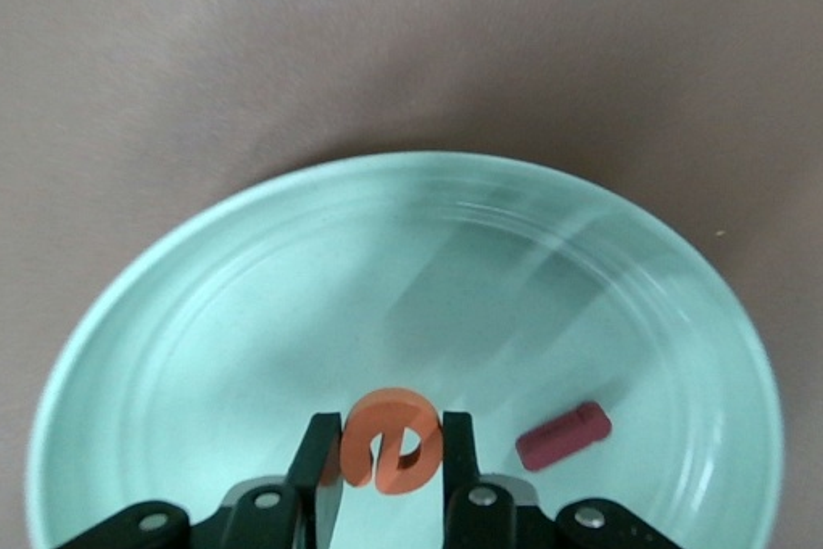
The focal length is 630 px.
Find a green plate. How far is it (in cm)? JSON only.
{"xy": [500, 287], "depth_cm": 16.9}
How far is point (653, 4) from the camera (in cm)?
16.0
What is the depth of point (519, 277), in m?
0.168
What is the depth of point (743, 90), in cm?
16.8
